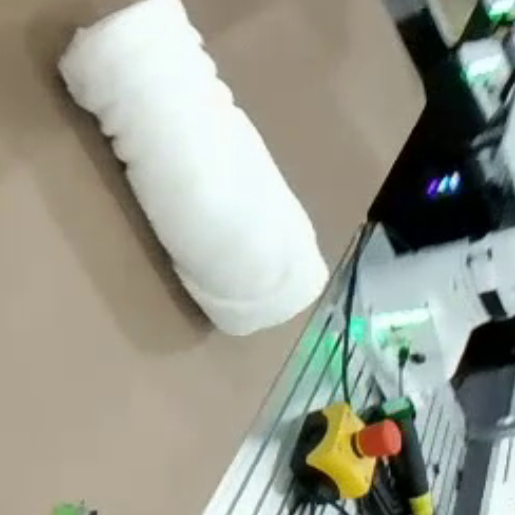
- Edge to edge, how wide is the white towel? Roughly is fine.
- 8 cm
- Compute the real length of the white towel. Roughly is fine.
- 20 cm
- What's the distance from my viewpoint to the white towel? Roughly is fine.
- 42 cm
